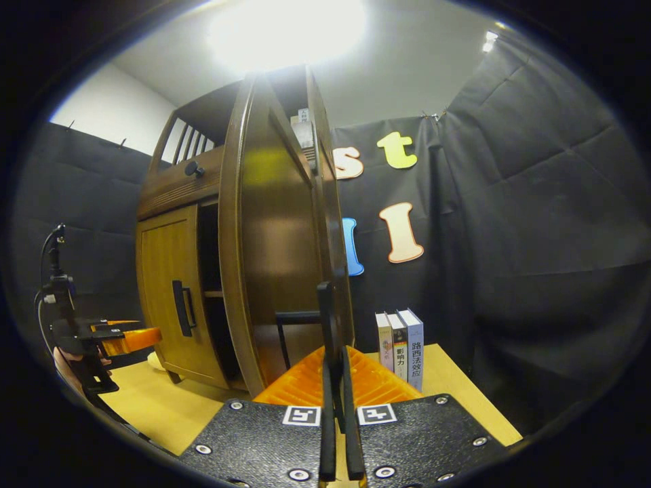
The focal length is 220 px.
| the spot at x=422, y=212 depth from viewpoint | 926 millimetres |
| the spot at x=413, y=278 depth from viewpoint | 907 millimetres |
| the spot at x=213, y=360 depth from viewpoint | 378 millimetres |
